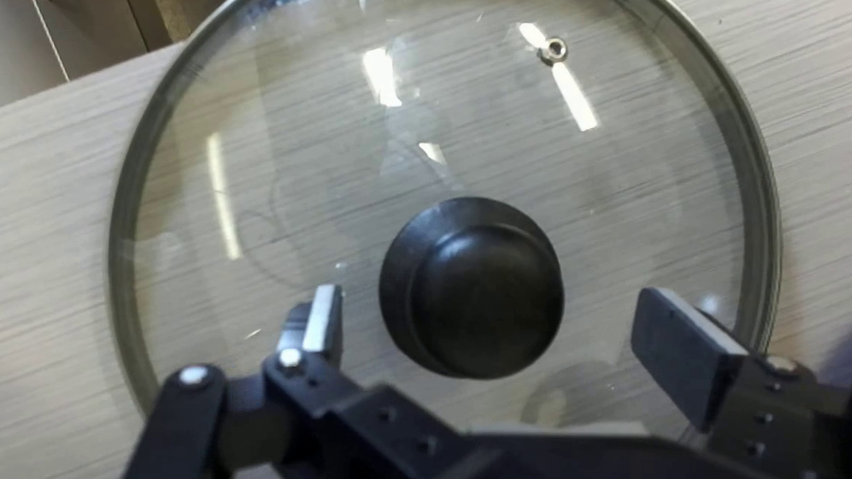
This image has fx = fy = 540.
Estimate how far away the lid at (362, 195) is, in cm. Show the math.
Actual size ≈ 25.7 cm
Opposite edges: (119, 184), (778, 214)
Size in pixels = √((778 − 119)² + (214 − 184)²) = 660 px
Distance from the camera = focal length × actual size / size in pixels = 540 × 25.7 / 660 = 21.0 cm
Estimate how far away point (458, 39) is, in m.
0.211
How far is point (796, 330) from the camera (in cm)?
23.4
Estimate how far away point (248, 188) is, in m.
0.213
